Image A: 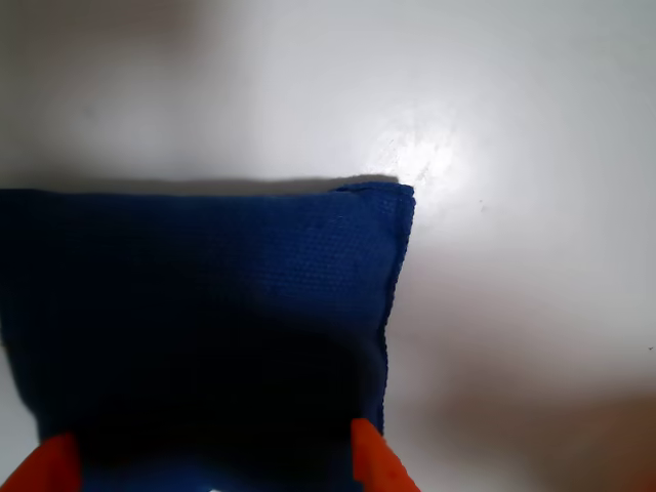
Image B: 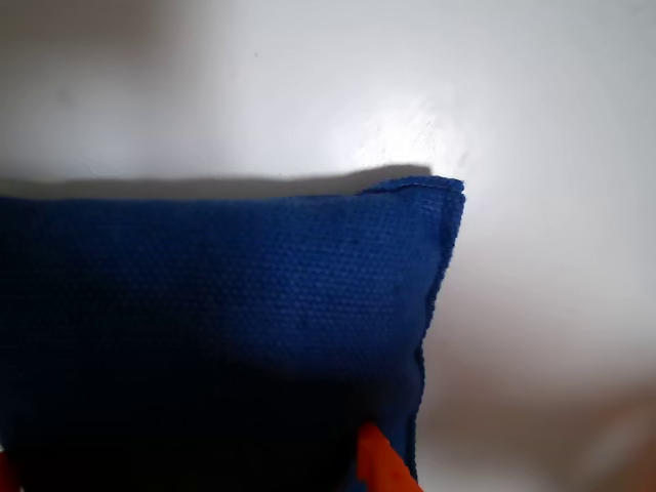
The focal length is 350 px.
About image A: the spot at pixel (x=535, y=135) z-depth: 9 cm
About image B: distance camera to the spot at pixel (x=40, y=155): 7 cm
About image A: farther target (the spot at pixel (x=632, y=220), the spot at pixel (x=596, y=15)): the spot at pixel (x=632, y=220)
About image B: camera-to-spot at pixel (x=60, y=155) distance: 7 cm
